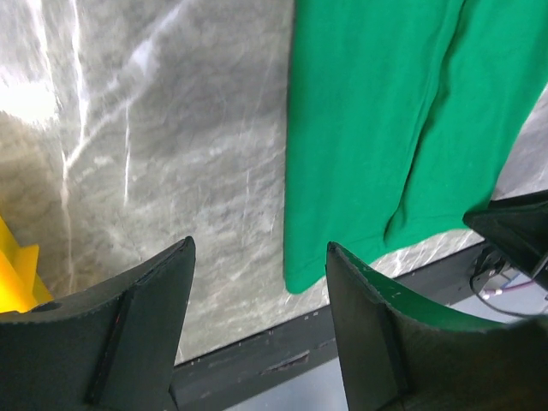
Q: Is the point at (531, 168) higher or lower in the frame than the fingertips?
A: higher
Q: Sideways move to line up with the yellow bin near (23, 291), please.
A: 4 inches to the left
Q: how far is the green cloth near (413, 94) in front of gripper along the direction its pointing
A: about 5 inches
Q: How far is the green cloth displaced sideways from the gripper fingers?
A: 4 inches to the right
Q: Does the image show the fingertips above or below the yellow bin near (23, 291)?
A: above
